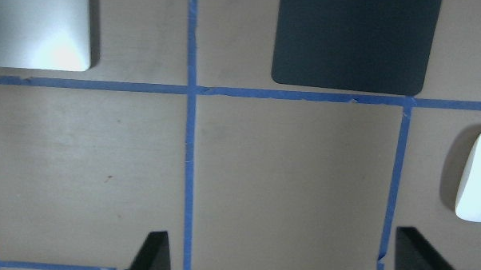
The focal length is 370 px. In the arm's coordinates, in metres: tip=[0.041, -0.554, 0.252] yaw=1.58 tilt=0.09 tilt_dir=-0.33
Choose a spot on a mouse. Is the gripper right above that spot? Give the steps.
Mouse: at (480, 203)
Where the gripper would land: (271, 115)
Offset right in the image ≈ 0.239 m
Offset up in the image ≈ -0.103 m
Image right, in the arm's axes = (cos(yaw), sin(yaw)) = (cos(1.58), sin(1.58)) = (-0.009, 1.000)
Image up, in the arm's axes = (-sin(yaw), cos(yaw)) = (-1.000, -0.009)
Move = offset right · image right + offset up · image up = 0.239 · (-0.009, 1.000) + (-0.103) · (-1.000, -0.009) = (0.101, 0.240) m
New position = tip + move = (0.041, -0.554) + (0.101, 0.240) = (0.142, -0.314) m
Distance to move = √(0.101² + 0.240²) = 0.260 m
Lined up (within 0.02 m)? 0.260 ≥ 0.02, so no
